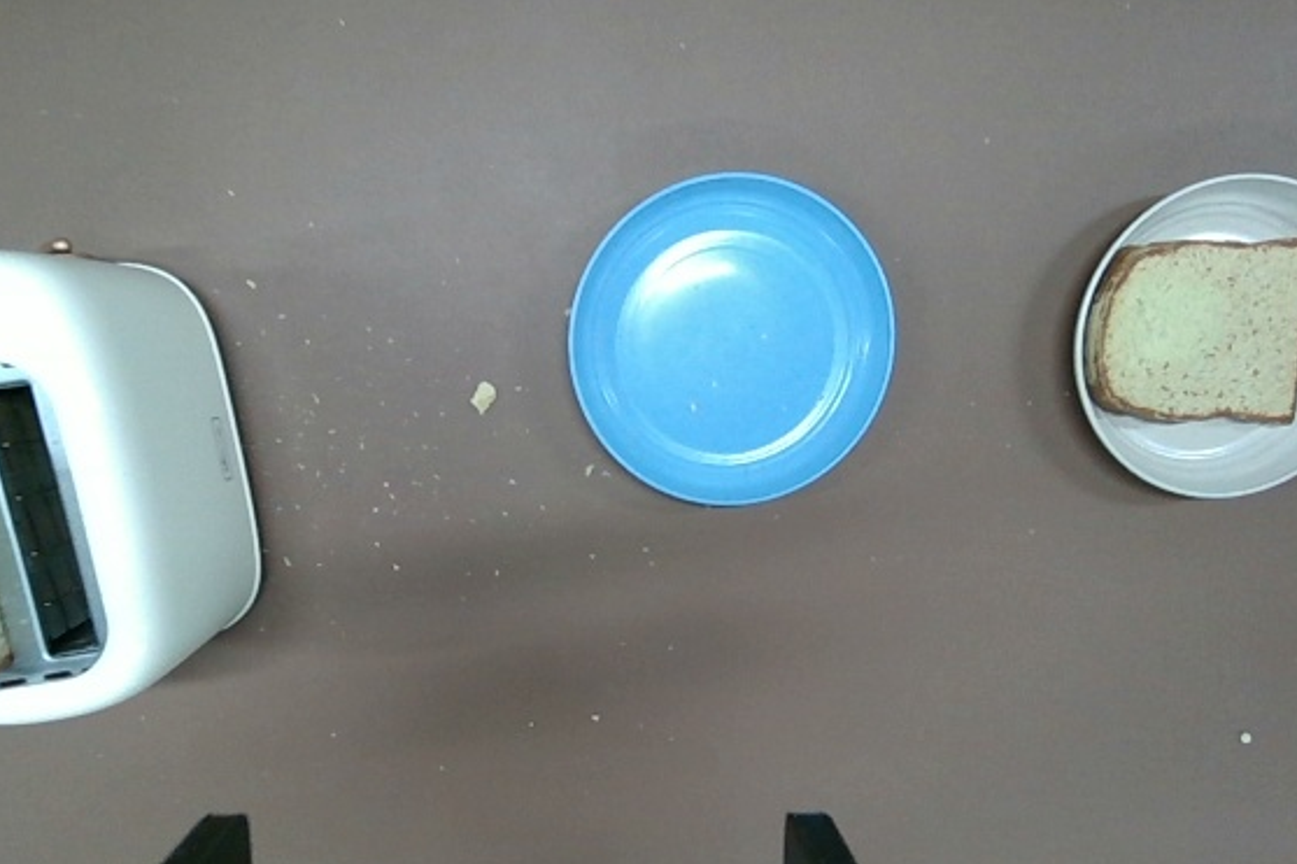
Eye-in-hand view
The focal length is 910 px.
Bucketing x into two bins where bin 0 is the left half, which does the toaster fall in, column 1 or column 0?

column 0

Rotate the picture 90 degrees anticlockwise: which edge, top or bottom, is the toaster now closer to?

bottom

